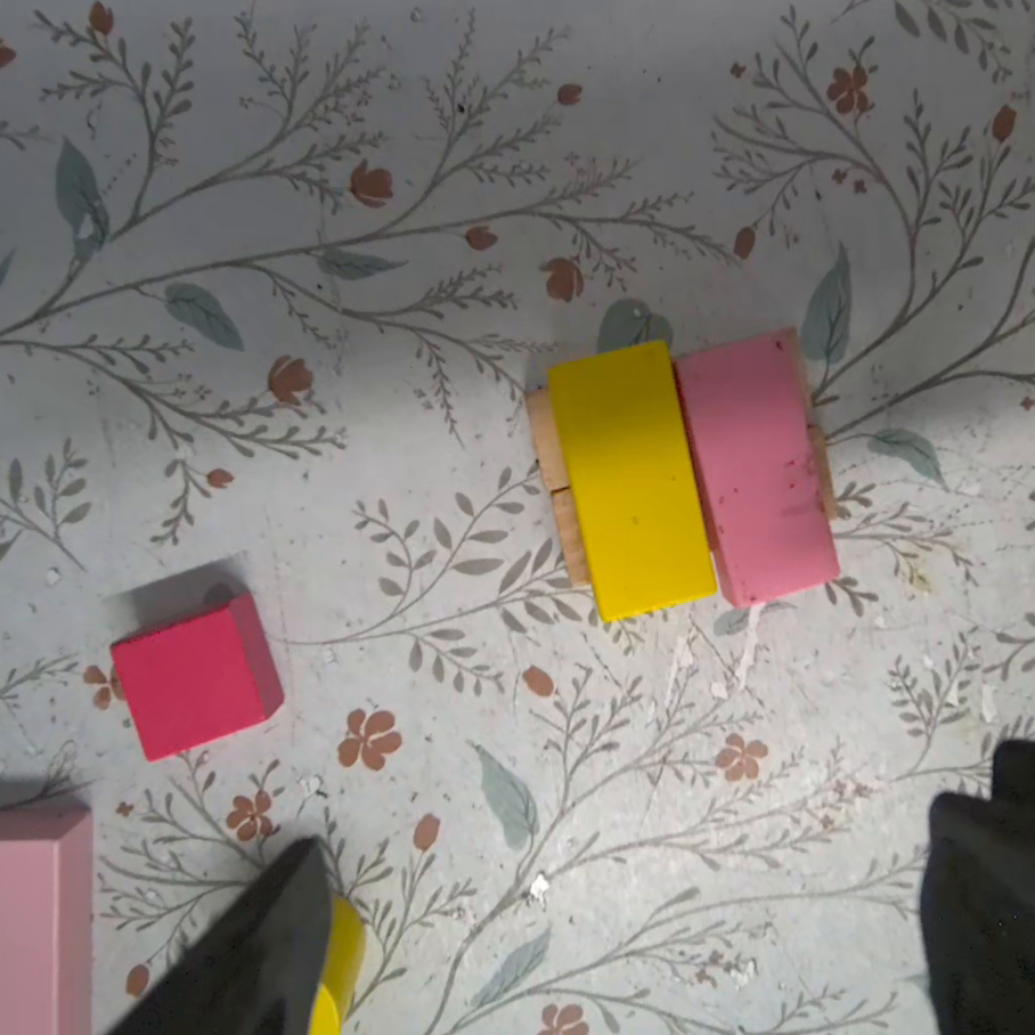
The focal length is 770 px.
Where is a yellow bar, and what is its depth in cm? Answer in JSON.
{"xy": [618, 412], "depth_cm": 18.7}
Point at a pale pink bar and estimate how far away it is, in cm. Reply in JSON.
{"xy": [10, 863], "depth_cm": 18.8}
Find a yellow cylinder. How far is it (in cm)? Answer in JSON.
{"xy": [352, 930], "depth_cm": 20.8}
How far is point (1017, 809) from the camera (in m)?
0.117
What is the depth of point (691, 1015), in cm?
22.4
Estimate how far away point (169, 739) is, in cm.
19.1
